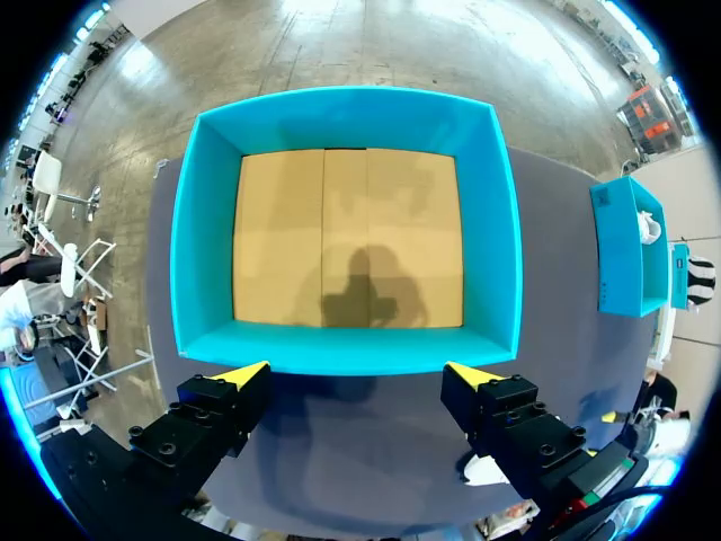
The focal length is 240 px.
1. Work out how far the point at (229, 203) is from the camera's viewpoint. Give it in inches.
12.5 inches
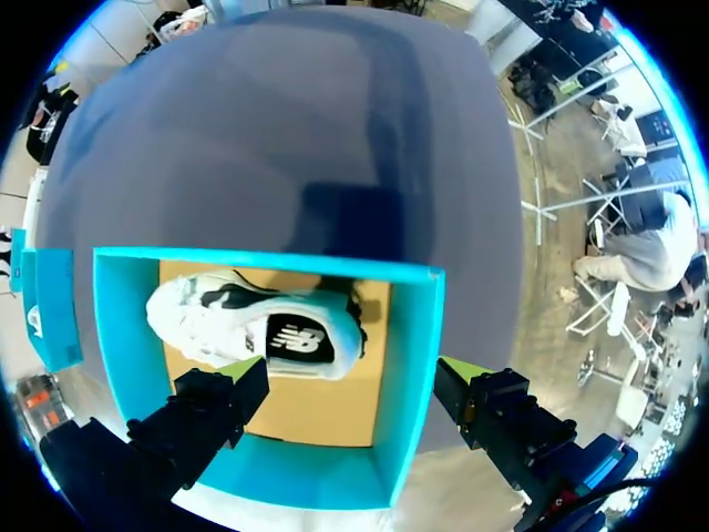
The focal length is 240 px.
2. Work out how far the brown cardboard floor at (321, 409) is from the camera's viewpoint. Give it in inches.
11.8 inches
